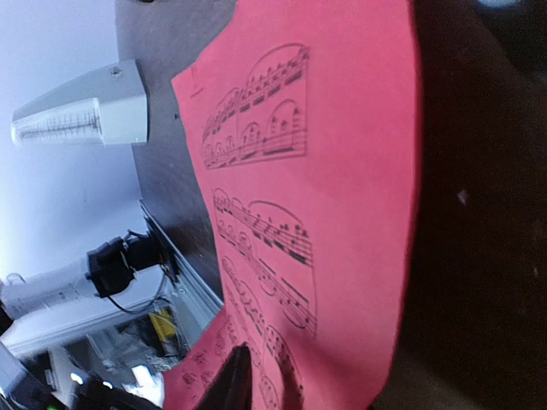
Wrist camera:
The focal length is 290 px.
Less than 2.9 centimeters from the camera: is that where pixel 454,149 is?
no
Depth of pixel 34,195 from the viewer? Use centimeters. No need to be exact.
52 centimeters.
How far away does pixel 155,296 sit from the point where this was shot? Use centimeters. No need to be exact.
I'd estimate 76 centimeters.
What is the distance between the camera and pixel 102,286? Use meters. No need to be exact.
That's 0.42 meters.
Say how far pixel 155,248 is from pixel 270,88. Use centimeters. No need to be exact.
They're about 47 centimeters apart.
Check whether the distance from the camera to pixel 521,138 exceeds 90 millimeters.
no
